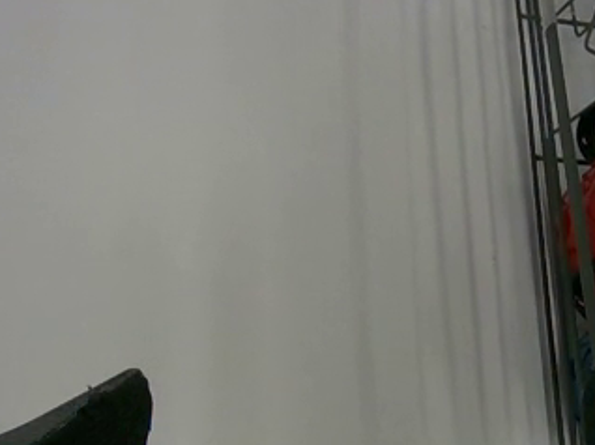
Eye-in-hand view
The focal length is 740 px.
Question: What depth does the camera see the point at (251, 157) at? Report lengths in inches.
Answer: 18

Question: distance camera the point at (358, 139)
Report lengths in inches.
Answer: 19

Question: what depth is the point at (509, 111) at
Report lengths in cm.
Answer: 49

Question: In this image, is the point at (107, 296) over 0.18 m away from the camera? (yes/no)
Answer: Yes

